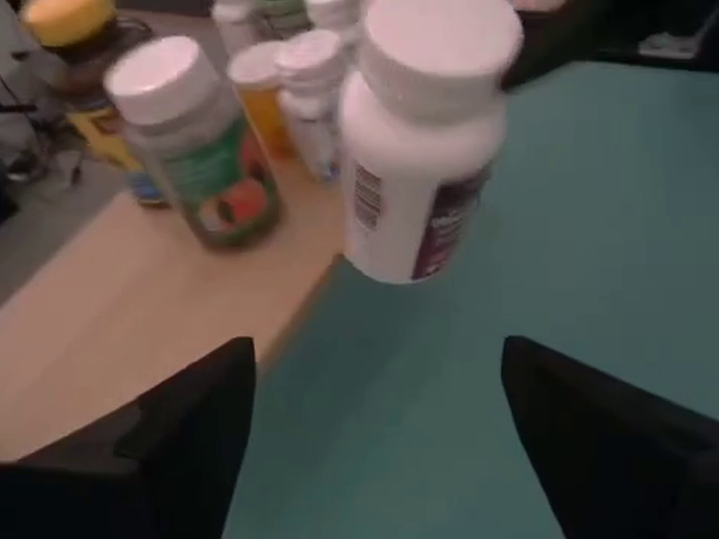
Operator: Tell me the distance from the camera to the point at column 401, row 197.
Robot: 18.8 centimeters.
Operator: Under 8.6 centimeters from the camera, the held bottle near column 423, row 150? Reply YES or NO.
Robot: NO
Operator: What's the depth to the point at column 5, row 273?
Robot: Approximately 186.4 centimeters.
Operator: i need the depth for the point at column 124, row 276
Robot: It's roughly 31.2 centimeters from the lens.
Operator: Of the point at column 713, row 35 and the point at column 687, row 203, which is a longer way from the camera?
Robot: The point at column 713, row 35.
